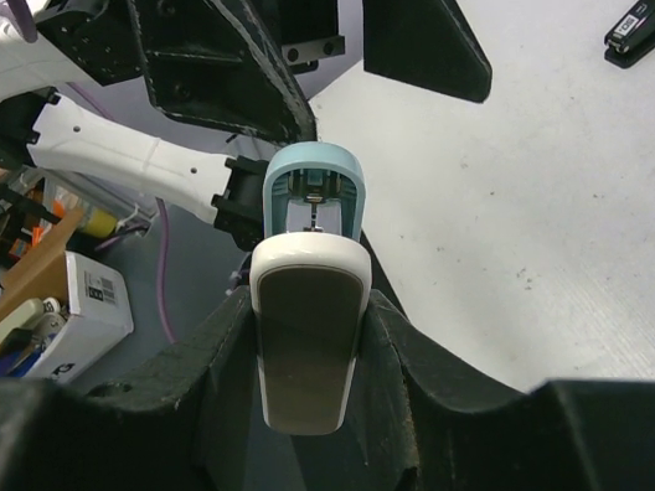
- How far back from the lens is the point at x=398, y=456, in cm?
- About 8 centimetres.
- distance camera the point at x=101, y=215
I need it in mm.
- About 819 millimetres.
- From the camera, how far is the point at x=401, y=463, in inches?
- About 3 inches.
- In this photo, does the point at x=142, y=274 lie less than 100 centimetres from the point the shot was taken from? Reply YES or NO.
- YES.
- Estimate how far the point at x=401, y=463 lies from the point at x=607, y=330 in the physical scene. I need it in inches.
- About 15 inches.
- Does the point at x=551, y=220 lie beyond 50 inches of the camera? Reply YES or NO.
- NO.
